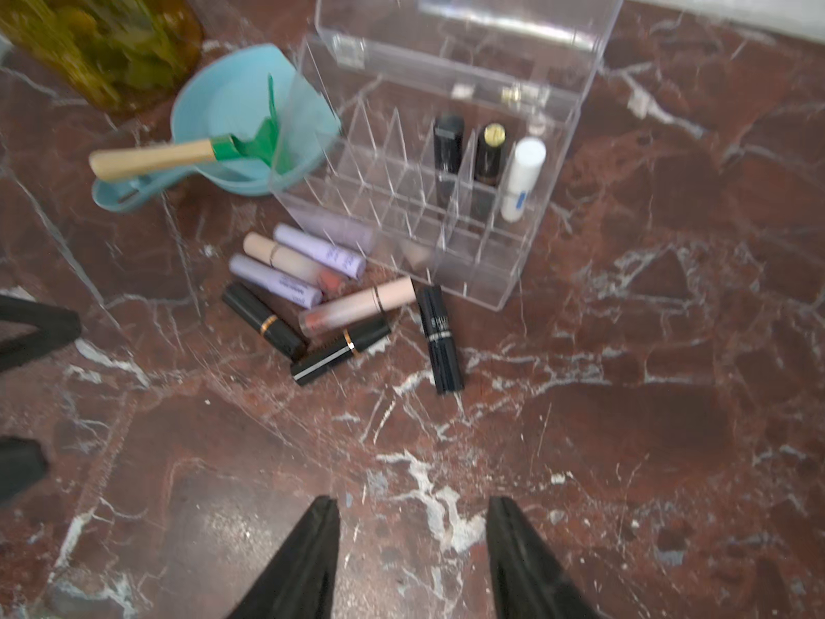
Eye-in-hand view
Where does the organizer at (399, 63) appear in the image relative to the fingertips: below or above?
The organizer at (399, 63) appears above the fingertips in the image.

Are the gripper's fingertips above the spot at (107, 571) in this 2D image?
Yes.

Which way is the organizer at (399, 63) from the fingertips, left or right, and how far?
Estimate: 0.9cm to the left.

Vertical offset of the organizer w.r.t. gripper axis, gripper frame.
Target offset 12.0cm up.

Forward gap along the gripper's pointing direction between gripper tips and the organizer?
It's 20.0cm.

